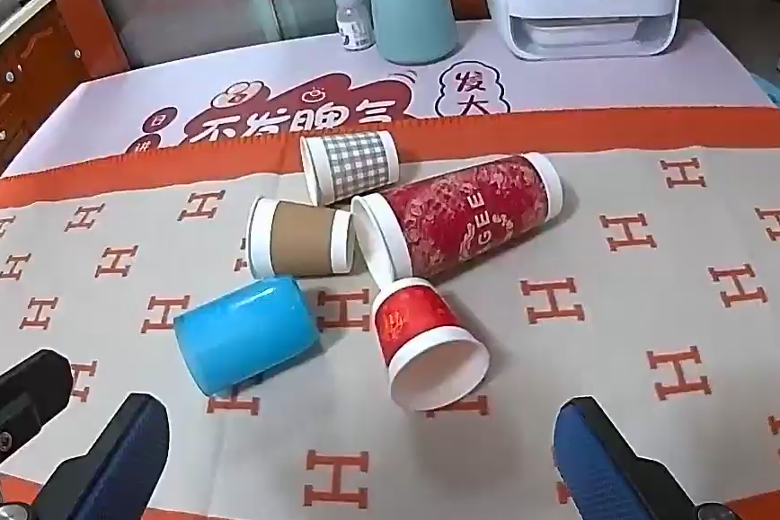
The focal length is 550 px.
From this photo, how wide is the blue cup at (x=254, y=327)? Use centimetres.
7.1
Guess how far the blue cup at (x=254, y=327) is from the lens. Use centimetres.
42.7
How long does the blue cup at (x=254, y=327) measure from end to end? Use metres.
0.107
